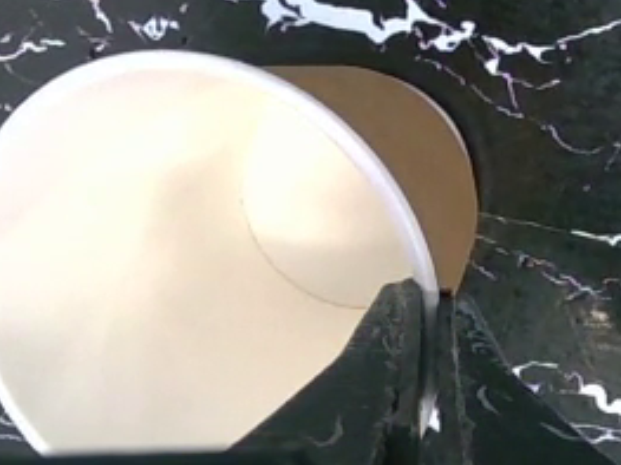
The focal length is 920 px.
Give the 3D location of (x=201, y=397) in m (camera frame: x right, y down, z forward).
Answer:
(-0.021, 0.033, 0.193)

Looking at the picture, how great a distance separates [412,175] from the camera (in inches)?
7.42

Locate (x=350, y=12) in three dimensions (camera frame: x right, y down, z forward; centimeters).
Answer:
(1.0, -5.6, 23.3)

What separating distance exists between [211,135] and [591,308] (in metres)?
0.104

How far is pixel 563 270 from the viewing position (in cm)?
23.0

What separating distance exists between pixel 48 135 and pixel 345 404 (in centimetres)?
9.2

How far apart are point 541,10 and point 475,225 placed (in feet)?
0.184

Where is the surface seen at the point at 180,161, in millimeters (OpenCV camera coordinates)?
(-28, -16, 206)

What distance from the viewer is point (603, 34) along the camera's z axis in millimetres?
212

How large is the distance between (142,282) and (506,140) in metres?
0.094

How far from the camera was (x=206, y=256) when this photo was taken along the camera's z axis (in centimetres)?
21.6

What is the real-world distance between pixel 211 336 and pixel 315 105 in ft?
0.260

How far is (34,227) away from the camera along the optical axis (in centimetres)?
17.7

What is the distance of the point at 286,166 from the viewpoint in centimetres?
22.4

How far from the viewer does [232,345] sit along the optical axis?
8.11 inches

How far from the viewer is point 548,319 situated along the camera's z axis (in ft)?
0.768

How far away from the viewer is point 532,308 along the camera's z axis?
235 millimetres

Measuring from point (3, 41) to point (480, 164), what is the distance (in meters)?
0.139
